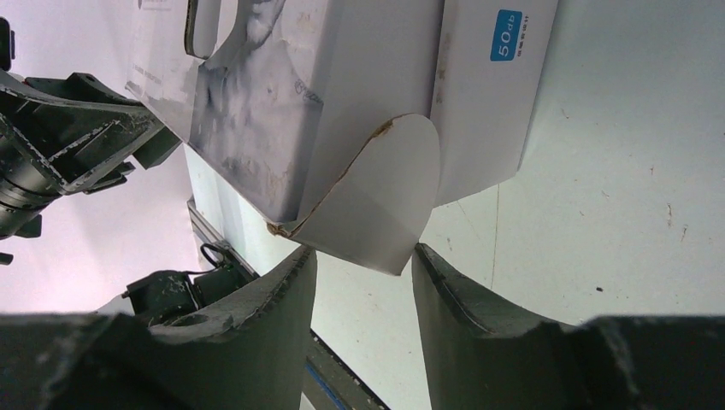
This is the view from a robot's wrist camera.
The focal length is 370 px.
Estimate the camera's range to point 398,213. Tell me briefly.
That's 11.7 cm.
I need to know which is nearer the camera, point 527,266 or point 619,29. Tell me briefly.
Point 619,29 is in front.
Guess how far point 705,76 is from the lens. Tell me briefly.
Approximately 11.1 cm.
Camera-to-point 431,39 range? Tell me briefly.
Estimated at 10.3 cm.
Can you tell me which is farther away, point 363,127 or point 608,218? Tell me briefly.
Point 608,218 sits farther back.
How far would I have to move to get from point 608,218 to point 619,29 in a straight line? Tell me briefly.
6.8 cm or so.
